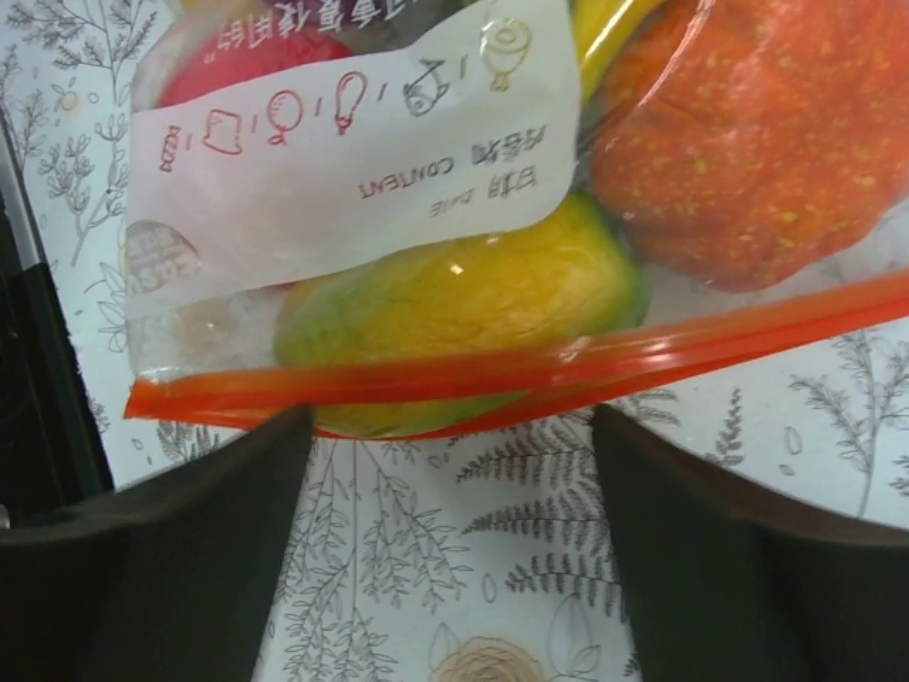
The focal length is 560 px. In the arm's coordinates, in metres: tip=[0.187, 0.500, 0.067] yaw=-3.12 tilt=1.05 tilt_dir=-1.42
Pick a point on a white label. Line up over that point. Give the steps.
White label: at (354, 142)
Going straight down, the gripper lands at: (449, 418)
Gap right in the picture ≈ -0.012 m
Gap up in the picture ≈ 0.058 m
Picture right, in the arm's axes = (cos(yaw), sin(yaw)) = (cos(-3.12), sin(-3.12)) = (-1.000, -0.022)
Picture up, in the arm's axes = (-sin(yaw), cos(yaw)) = (0.022, -1.000)
Move = gap right × picture right + gap up × picture up = -0.012 × (-1.000, -0.022) + 0.058 × (0.022, -1.000) = (0.013, -0.058) m
Target = tip + move = (0.187, 0.500) + (0.013, -0.058) = (0.200, 0.442) m
Length of the move = √(0.013² + (-0.058)²) = 0.059 m
Already lined up (within 0.02 m)? 0.059 ≥ 0.02, so no
